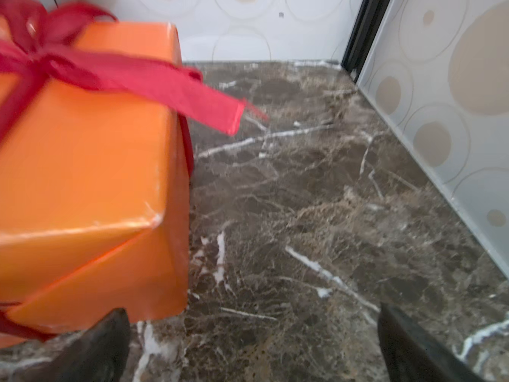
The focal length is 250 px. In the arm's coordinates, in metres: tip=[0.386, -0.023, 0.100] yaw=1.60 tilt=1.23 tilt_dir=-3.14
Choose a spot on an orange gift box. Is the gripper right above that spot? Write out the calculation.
Orange gift box: at (42, 169)
Going straight down, the gripper lands at: (242, 366)
Gap right in the image ≈ -0.087 m
Gap up in the image ≈ 0.041 m
Image right, in the arm's axes = (cos(yaw), sin(yaw)) = (cos(1.60), sin(1.60)) = (-0.029, 1.000)
Image up, in the arm's axes = (-sin(yaw), cos(yaw)) = (-1.000, -0.029)
Move = gap right × image right + gap up × image up = -0.087 × (-0.029, 1.000) + 0.041 × (-1.000, -0.029) = (-0.038, -0.088) m
New position = tip + move = (0.386, -0.023) + (-0.038, -0.088) = (0.348, -0.111) m
Distance to move = √((-0.038)² + (-0.088)²) = 0.096 m
Lined up (within 0.02 m)? 0.096 ≥ 0.02, so no
